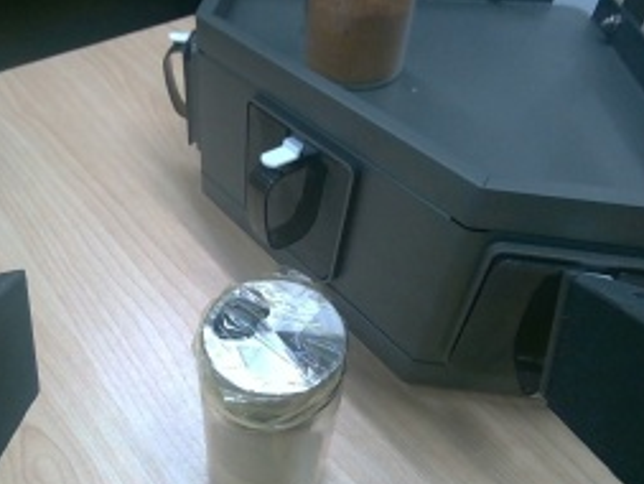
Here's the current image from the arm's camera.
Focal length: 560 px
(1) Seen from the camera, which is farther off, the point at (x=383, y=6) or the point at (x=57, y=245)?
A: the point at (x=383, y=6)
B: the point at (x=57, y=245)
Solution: B
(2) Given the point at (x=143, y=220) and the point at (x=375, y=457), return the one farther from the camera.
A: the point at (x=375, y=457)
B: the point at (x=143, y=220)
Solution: B
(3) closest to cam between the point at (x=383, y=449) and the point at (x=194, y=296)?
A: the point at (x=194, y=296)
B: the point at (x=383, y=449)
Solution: B
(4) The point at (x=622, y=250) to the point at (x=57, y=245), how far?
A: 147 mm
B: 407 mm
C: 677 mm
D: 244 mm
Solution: B
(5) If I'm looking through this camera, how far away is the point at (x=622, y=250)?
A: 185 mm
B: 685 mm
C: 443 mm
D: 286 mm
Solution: D
